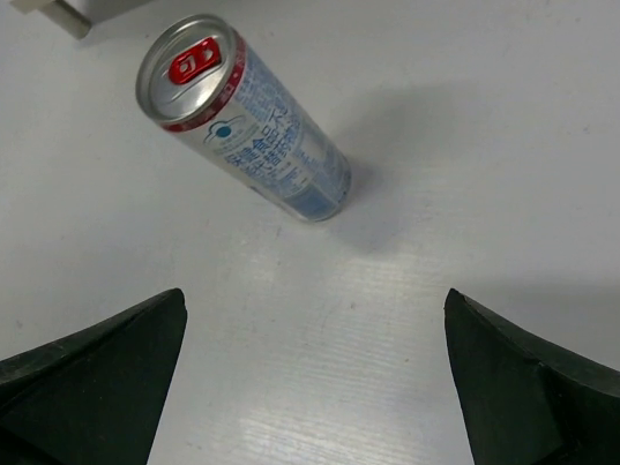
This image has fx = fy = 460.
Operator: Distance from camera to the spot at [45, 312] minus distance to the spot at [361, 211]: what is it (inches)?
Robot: 4.1
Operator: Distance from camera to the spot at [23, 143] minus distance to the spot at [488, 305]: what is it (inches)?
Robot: 9.4
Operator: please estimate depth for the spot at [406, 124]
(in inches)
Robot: 11.4
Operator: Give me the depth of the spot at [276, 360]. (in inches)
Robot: 11.1
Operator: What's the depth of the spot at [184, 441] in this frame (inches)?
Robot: 11.6
